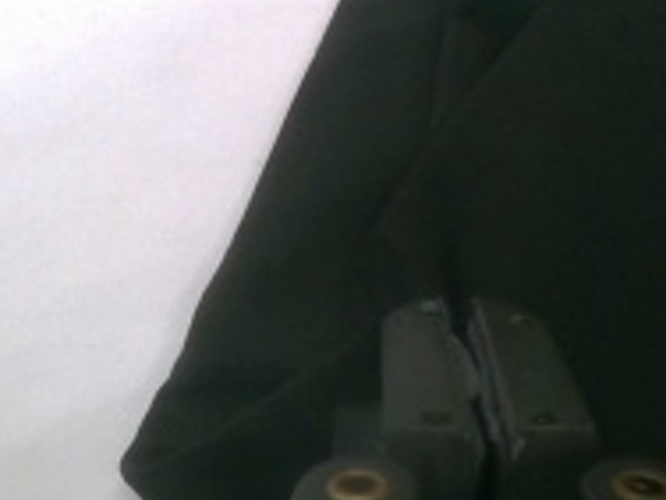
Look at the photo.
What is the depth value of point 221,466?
around 95 mm
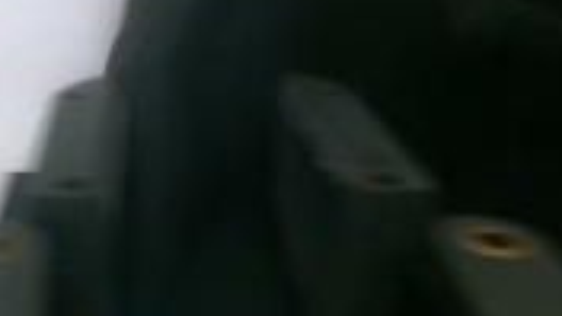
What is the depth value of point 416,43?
around 166 mm
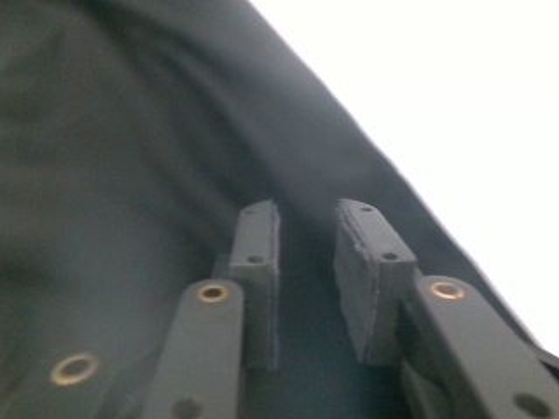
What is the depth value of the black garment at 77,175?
around 174 mm
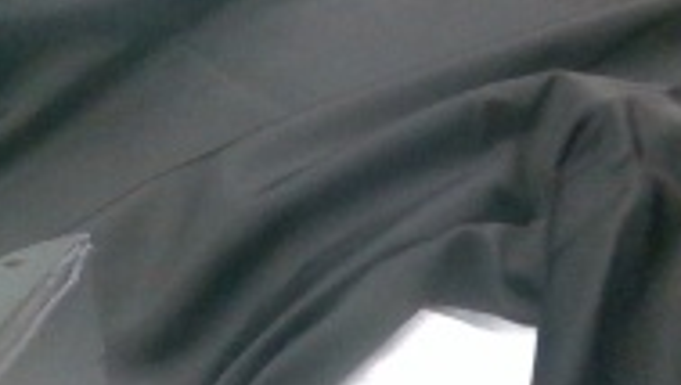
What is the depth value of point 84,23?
around 226 mm
